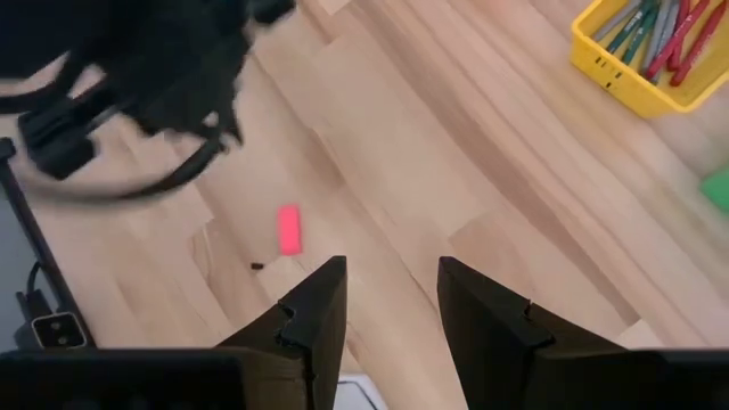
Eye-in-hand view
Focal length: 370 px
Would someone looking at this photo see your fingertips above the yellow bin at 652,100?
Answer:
No.
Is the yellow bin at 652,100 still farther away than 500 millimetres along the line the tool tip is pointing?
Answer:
No.
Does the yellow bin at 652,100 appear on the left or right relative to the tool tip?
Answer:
Right, that's it.
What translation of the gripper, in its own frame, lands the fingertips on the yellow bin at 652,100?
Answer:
You'd move 225 millimetres right, 32 millimetres up and 213 millimetres forward.
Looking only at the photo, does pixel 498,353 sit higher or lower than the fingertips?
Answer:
In the photo, pixel 498,353 appears lower than the fingertips.
